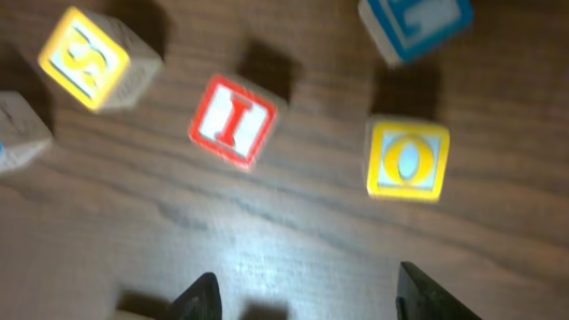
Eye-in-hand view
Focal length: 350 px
**Question:** Depth of the spot at (x=493, y=20) from the viewer? I need it in cm. Digits only.
**Answer:** 14.9

**Question:** In this picture, how far from the camera is the spot at (x=200, y=86)? I need it in cm. Digits only.
**Answer:** 17.3

**Question:** How far from the camera would you say the spot at (x=362, y=207) is? I need it in cm. Digits only.
**Answer:** 17.5

**Question:** What's the camera's distance to the spot at (x=210, y=197)? I need it in cm. Digits only.
**Answer:** 18.5

**Question:** Determine the distance from the spot at (x=542, y=237) to the spot at (x=362, y=207). I need it in cm. Digits only.
**Answer:** 9.1

**Question:** Estimate how far from the lens the spot at (x=542, y=237) is. I need it in cm. Digits only.
**Answer:** 16.5

